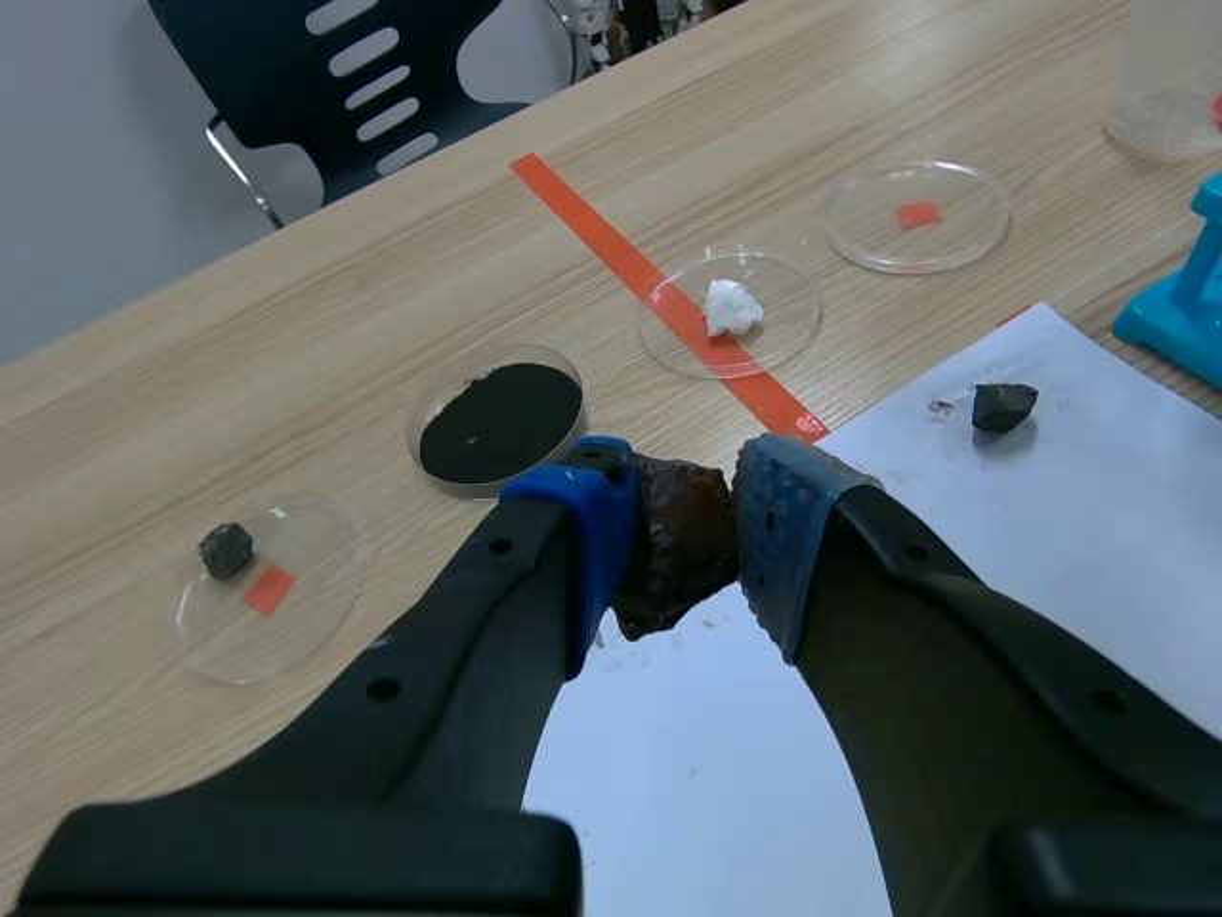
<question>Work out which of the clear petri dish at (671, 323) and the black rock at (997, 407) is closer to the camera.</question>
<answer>black rock</answer>
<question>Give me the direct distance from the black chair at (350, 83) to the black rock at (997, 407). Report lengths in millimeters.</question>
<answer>1054</answer>
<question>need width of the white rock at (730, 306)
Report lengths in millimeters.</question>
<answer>27</answer>
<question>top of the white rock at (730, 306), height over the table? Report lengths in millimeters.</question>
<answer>15</answer>
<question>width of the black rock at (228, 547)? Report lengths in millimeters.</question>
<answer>23</answer>
